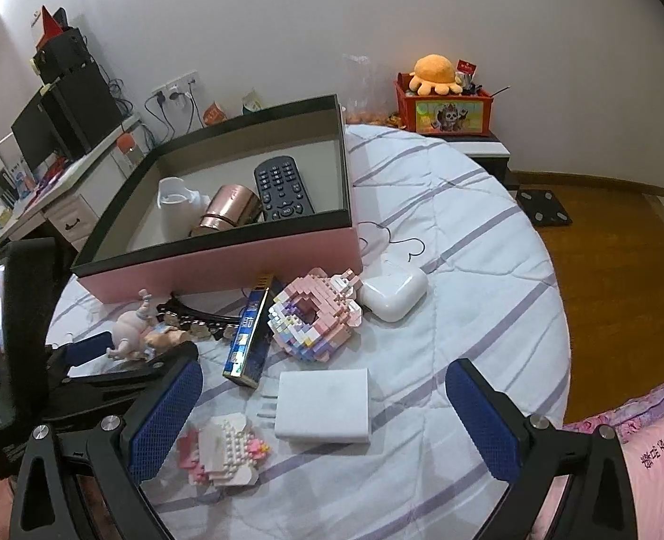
**Question:** How much distance separates the camera from the black remote at (282, 187)? Roughly is fine. Answer in a sentence.
**Answer:** The depth of the black remote at (282, 187) is 264mm.

**Question:** How much distance separates the camera from the white cup at (176, 209)? Roughly is fine. Answer in a sentence.
**Answer:** The depth of the white cup at (176, 209) is 237mm.

**Question:** How much distance separates the camera from the white charger block at (322, 405)? Roughly is fine. Answer in a sentence.
**Answer:** The depth of the white charger block at (322, 405) is 138mm.

**Question:** How much distance separates the camera from the white earbud case at (393, 292)? Roughly is fine. Answer in a sentence.
**Answer:** The depth of the white earbud case at (393, 292) is 177mm.

**Question:** How much distance separates the camera from the small pink-white brick model at (228, 446)? Roughly is fine. Answer in a sentence.
**Answer:** The depth of the small pink-white brick model at (228, 446) is 127mm.

**Question:** How much distance separates the camera from point (216, 451)? Roughly is fine. Answer in a sentence.
**Answer:** The depth of point (216, 451) is 125mm.

**Question:** Could you work out the distance between the pink brick donut at (313, 318) and the white earbud case at (393, 292)? Roughly is fine. Answer in a sentence.
**Answer:** The Euclidean distance from the pink brick donut at (313, 318) to the white earbud case at (393, 292) measures 52mm.

**Question:** Which sits further from the lens, the copper tumbler at (228, 214) or the blue-gold box at (249, 332)? Answer in a sentence.
**Answer:** Of the blue-gold box at (249, 332) and the copper tumbler at (228, 214), the one farther from the camera is the copper tumbler.

